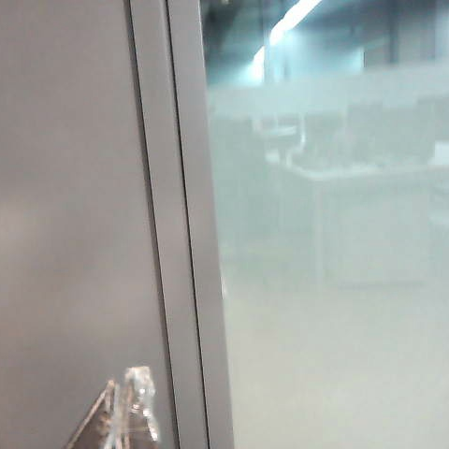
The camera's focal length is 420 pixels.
fingertips to the vertical frame strip at (x=172, y=225), forward component along the tool axis only (millimeters)?
240
So is the vertical frame strip at (x=172, y=225) left of the fingers, or right of them?
right
